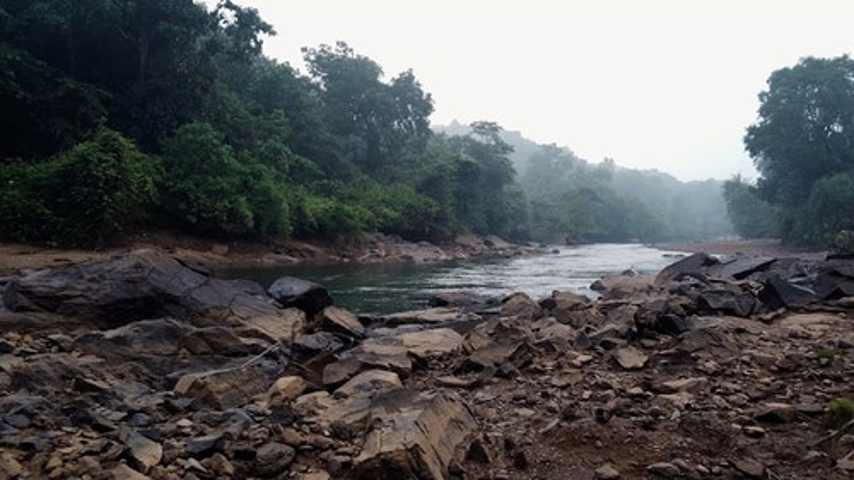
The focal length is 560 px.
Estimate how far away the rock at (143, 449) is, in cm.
409.8
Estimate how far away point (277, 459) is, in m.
4.219
